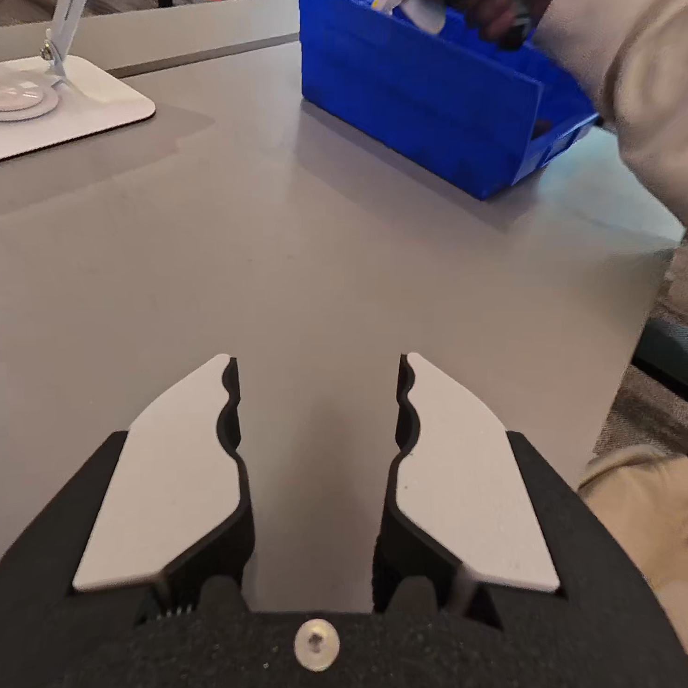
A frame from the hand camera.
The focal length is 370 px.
[INFO] the point at (637, 200) camera depth: 469 mm
[INFO] the point at (226, 382) camera distance: 109 mm
[INFO] the point at (528, 46) range from camera: 487 mm
